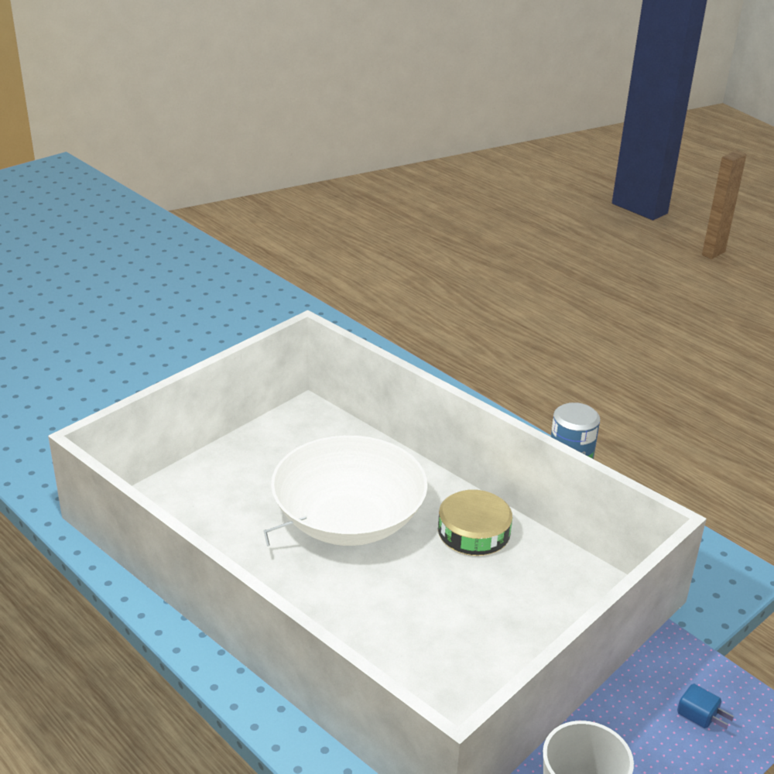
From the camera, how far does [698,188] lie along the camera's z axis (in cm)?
366.9

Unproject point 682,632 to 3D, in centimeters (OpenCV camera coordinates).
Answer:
(31.5, 26.2, 120.9)

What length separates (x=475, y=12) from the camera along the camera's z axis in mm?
3595

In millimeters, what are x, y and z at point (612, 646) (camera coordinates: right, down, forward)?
(224, 257, 1124)

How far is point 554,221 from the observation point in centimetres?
343.2

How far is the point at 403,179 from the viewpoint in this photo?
11.997 ft

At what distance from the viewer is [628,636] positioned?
3.771 ft

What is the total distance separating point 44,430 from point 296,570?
42.8cm

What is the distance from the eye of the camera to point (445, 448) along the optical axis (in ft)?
4.63

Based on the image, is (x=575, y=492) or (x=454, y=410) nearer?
(x=575, y=492)

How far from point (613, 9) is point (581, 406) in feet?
9.53

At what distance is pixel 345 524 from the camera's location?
52.31 inches

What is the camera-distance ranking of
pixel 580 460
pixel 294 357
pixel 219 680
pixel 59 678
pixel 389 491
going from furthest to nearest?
pixel 59 678
pixel 294 357
pixel 389 491
pixel 580 460
pixel 219 680

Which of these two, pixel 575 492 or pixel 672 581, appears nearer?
pixel 672 581

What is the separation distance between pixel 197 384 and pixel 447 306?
1.65 metres

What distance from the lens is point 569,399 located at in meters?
2.64

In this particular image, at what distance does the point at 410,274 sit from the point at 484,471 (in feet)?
5.91
